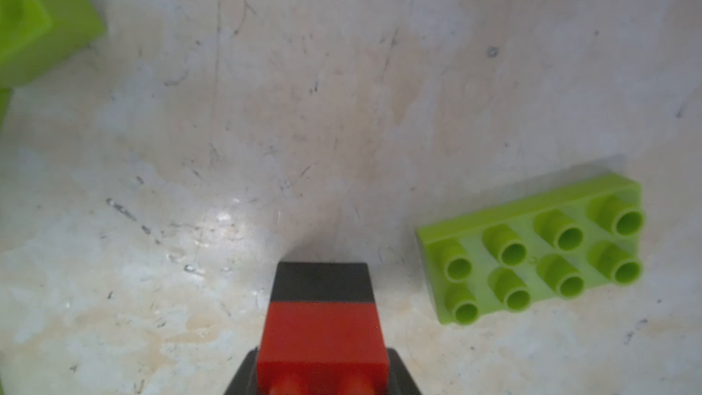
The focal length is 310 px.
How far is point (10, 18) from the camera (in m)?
0.06
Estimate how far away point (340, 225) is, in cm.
10.0
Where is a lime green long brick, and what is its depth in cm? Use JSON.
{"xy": [543, 246], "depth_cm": 9.5}
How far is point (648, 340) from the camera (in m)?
0.12
